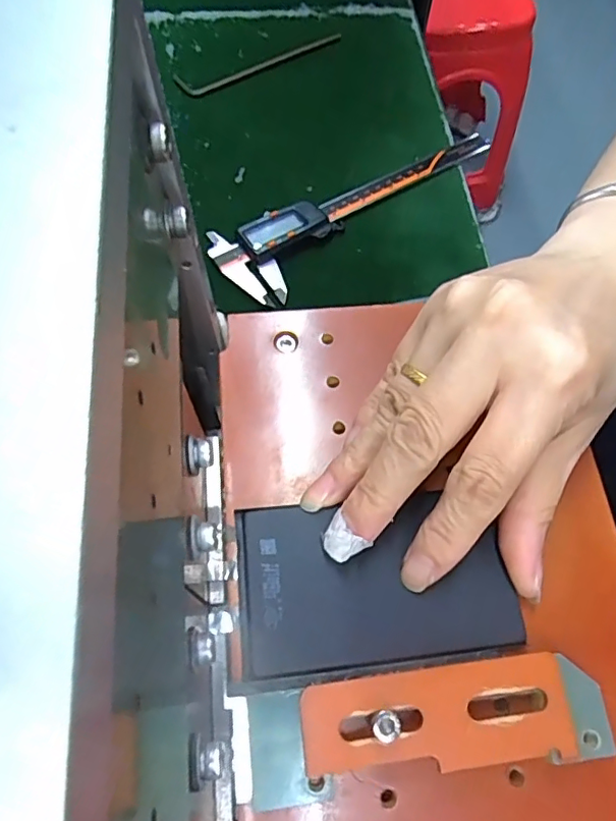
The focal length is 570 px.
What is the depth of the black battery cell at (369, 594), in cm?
18.9
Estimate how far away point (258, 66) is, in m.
0.465
